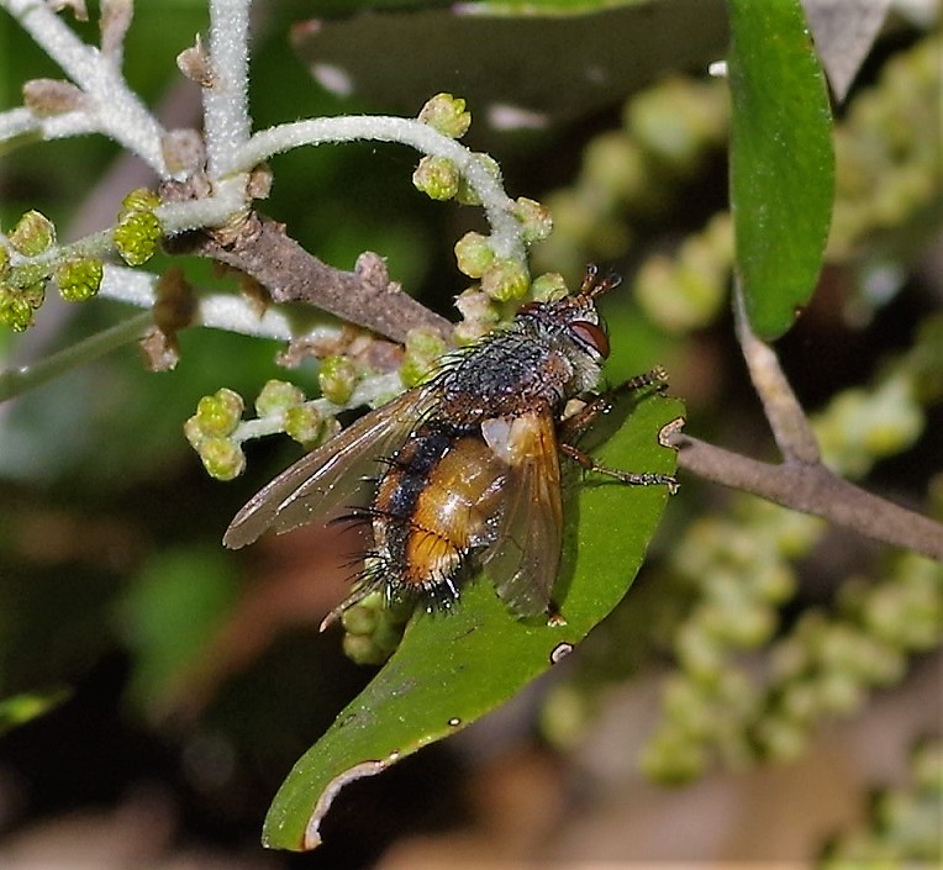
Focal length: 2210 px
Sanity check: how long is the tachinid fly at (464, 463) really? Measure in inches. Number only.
0.7
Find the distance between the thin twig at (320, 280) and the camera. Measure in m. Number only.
0.072
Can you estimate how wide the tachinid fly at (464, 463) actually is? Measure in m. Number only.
0.010
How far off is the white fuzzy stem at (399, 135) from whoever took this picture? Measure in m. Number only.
0.068
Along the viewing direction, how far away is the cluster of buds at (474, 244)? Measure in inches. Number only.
2.8
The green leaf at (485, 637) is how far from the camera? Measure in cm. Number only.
7.1
